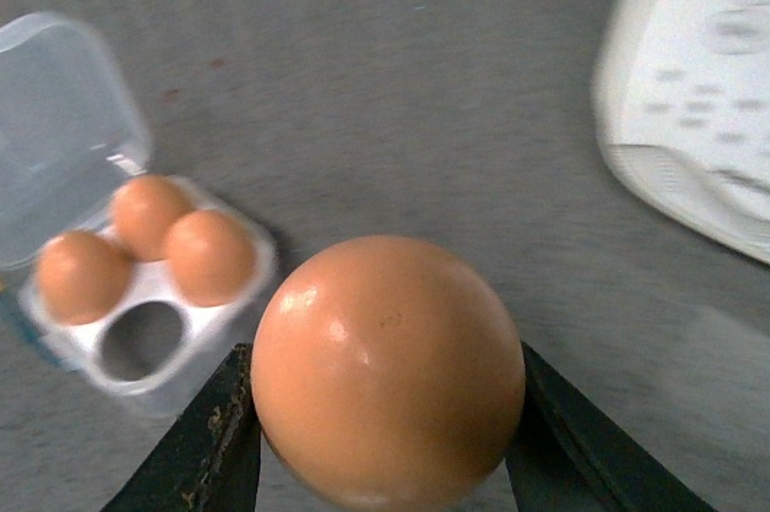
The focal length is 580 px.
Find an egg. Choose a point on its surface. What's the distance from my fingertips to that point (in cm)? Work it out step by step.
Where the fingertips would meet: pixel (364, 362), depth ≈ 10.0 cm
Egg: pixel (387, 362), depth ≈ 7.6 cm
Forward = object depth − fingertip depth = 7.6 − 10.0 = -2.4 cm
Right of the fingertips ≈ 0.1 cm
Down from the fingertips ≈ -0.5 cm
Total distance = √(forward² + right² + down²) = √((-2.4)² + 0.1² + (-0.5)²) = 2.5 cm
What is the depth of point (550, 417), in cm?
7.8
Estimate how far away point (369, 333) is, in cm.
7.7
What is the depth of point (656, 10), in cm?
21.8
